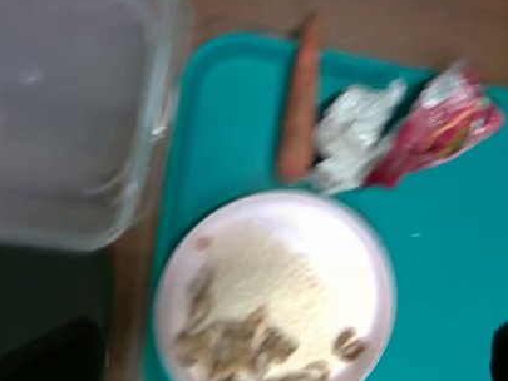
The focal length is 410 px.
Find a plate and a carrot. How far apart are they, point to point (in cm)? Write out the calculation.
Plate: at (275, 297), depth ≈ 32.4 cm
Carrot: at (296, 97), depth ≈ 30.0 cm
Difference in the image plane ≈ 15.5 cm
Depth difference = 32.4 − 30.0 = 2.4 cm
Total distance = √(difference in the image plane² + depth difference²) = √(15.5² + 2.4²) = 15.7 cm
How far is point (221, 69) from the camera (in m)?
0.312
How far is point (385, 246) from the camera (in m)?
0.352
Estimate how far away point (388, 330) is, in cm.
33.5
